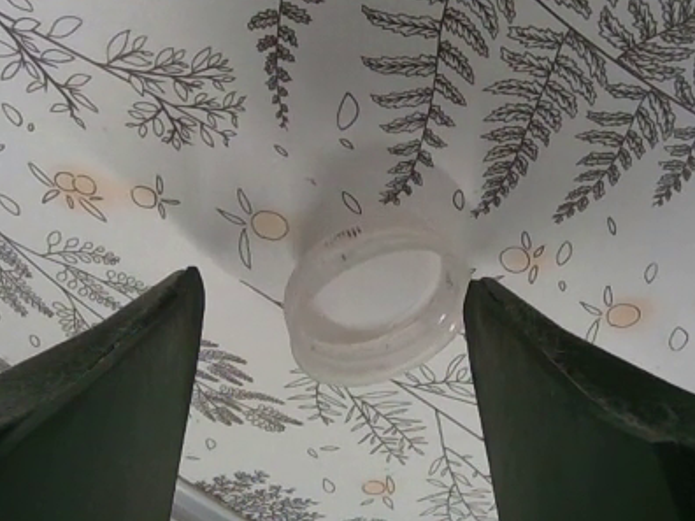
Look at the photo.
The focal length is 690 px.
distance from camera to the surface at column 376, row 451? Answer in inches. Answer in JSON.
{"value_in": 8.3}
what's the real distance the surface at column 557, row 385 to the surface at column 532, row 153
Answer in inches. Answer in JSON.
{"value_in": 2.6}
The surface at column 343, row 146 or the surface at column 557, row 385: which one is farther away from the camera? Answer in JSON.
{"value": "surface at column 343, row 146"}
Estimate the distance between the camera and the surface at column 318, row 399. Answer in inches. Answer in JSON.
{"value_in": 7.6}
